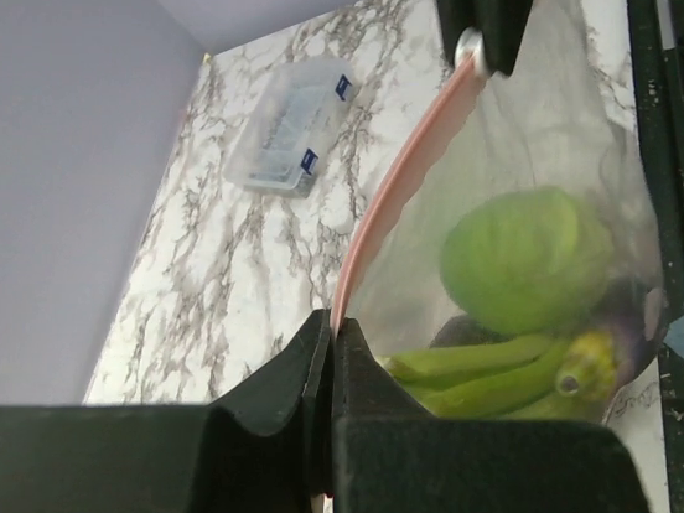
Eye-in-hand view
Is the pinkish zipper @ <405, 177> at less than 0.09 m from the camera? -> no
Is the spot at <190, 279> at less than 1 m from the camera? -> yes
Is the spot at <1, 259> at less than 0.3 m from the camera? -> no
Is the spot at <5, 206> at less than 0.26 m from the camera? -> no
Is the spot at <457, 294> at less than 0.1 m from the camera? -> no
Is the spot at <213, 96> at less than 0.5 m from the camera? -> no
